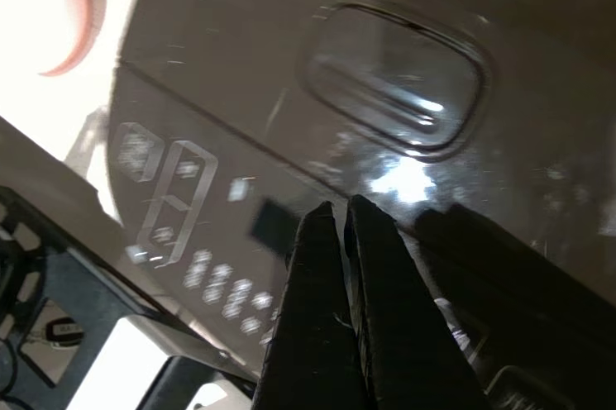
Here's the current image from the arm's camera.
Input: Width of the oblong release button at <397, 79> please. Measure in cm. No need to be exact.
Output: 4 cm
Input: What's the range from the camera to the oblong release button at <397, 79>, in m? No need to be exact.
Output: 0.17 m
